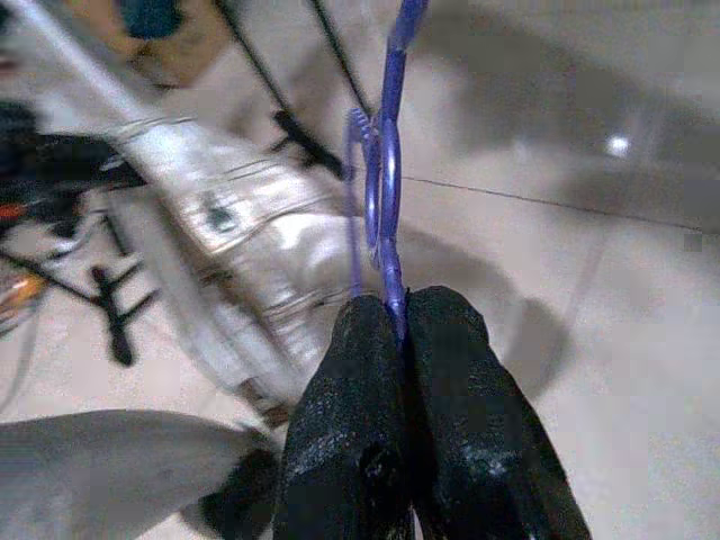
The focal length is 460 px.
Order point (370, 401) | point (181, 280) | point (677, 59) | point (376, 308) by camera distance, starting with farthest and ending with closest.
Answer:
1. point (677, 59)
2. point (181, 280)
3. point (376, 308)
4. point (370, 401)

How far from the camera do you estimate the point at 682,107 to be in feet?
2.825

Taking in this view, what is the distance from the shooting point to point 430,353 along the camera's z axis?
0.073 metres

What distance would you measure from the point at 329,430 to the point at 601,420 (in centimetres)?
70.8

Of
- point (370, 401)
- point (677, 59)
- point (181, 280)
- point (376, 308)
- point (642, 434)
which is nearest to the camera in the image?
point (370, 401)

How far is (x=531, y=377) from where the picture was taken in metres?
0.707

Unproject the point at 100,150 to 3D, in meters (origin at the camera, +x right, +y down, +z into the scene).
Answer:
(-0.154, -0.070, 0.268)

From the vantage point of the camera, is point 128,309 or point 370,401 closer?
point 370,401

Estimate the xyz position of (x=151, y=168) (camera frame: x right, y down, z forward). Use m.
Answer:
(-0.131, -0.063, 0.285)

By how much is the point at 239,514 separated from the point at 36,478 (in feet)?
0.640

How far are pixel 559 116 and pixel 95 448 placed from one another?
38.99 inches

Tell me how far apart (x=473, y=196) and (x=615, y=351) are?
40.4 cm

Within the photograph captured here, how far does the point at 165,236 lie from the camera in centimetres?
31.0

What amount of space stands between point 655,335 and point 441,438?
2.469 ft

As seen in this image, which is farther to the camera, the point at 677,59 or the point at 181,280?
the point at 677,59

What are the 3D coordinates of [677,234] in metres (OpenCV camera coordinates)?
(0.529, -0.055, 0.741)

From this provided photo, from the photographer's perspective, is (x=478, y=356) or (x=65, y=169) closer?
(x=478, y=356)

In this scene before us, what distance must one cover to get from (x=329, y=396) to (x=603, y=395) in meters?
0.715

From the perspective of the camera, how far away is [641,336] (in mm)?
677

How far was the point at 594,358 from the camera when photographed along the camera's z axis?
27.03 inches

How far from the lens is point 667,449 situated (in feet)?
1.967

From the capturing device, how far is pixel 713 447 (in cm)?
58.4

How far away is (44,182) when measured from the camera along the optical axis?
245mm
